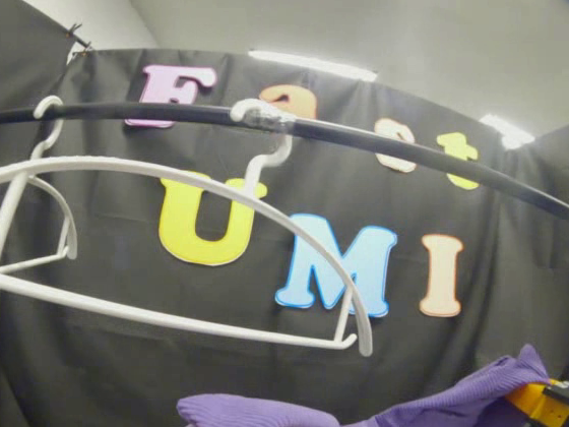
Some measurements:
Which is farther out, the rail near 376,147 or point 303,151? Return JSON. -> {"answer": "point 303,151"}
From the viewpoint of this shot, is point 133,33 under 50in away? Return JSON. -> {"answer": false}
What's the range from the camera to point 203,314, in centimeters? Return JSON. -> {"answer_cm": 87.2}
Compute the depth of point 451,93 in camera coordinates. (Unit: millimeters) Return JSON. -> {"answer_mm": 2954}
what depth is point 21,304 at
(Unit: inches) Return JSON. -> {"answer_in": 29.0}
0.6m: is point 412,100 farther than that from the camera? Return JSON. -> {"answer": true}
